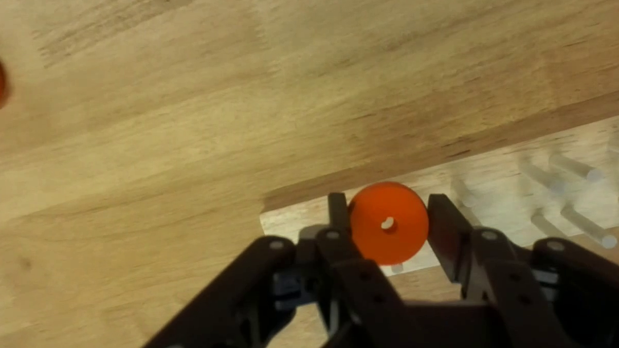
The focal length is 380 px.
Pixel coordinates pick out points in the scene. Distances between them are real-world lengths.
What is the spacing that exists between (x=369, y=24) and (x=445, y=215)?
10.7 centimetres

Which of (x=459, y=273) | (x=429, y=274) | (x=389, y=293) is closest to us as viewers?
(x=389, y=293)

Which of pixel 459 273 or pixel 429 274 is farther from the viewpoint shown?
pixel 429 274

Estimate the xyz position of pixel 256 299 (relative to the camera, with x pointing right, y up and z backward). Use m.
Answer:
(-0.014, -0.033, -0.098)

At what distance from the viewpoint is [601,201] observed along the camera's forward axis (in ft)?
0.597

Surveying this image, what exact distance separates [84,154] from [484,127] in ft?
0.768

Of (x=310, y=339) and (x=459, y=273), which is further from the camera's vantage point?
(x=310, y=339)

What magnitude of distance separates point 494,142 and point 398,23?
79mm

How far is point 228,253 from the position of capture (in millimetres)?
235

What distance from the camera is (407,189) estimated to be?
165mm

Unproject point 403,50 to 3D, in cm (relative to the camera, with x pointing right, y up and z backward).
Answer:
(4.9, 6.4, -19.3)

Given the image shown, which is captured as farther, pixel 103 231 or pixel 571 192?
pixel 103 231

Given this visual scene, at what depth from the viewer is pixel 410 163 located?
20.5cm

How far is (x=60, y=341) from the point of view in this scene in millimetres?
273

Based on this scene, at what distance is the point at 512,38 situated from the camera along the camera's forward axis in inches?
7.23

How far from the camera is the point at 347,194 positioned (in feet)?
0.663

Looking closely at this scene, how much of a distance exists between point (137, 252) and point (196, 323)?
18.1cm

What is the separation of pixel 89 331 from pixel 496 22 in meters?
0.317

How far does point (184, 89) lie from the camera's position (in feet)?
0.711

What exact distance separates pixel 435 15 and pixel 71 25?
20.2 cm

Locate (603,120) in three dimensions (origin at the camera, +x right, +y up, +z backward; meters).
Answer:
(0.139, 0.025, -0.175)

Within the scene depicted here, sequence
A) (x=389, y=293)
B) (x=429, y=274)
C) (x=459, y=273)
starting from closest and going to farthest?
(x=389, y=293) < (x=459, y=273) < (x=429, y=274)

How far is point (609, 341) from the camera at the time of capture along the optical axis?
98 millimetres
